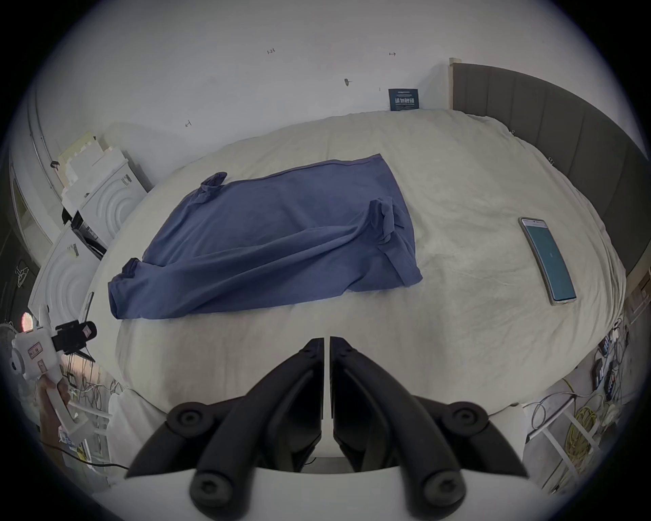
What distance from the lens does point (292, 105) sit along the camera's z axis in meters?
0.820

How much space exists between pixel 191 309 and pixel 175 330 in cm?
4.7

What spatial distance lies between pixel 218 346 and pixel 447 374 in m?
0.267

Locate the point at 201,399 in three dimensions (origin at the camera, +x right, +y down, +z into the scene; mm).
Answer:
(-156, 174, 168)

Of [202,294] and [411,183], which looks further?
[411,183]

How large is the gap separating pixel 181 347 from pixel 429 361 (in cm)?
32.1

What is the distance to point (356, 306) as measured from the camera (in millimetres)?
209

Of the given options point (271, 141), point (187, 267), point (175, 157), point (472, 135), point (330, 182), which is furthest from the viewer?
point (175, 157)

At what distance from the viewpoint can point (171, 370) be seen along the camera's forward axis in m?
0.193

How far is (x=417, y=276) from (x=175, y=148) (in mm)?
1557

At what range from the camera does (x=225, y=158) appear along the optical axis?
70.2 cm

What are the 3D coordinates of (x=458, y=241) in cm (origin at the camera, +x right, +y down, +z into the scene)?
(18.7, -2.7, 22.7)

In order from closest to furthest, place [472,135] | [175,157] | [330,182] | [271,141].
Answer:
[330,182] < [472,135] < [271,141] < [175,157]

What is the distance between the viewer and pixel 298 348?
193 millimetres

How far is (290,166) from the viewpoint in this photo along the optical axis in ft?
1.477

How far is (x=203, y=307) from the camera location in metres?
0.244

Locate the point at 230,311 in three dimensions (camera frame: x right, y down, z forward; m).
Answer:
(-0.129, 0.069, 0.235)

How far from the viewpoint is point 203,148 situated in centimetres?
95.3

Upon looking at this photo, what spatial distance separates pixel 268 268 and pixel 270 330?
0.082m

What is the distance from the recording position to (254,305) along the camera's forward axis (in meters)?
0.234

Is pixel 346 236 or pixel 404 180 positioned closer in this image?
pixel 346 236

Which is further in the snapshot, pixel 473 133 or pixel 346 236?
pixel 473 133

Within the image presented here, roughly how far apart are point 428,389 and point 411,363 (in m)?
0.033
